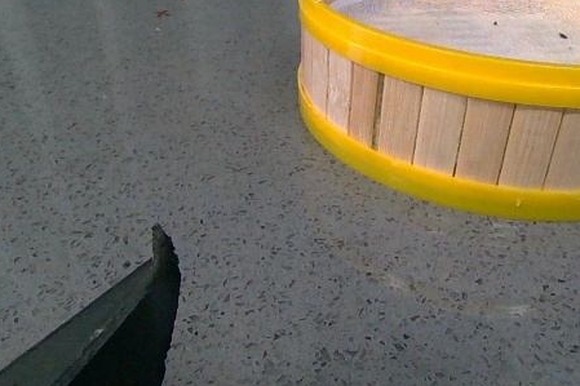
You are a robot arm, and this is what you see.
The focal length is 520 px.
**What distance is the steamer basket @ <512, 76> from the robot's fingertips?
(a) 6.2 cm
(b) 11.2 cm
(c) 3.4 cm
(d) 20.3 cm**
b

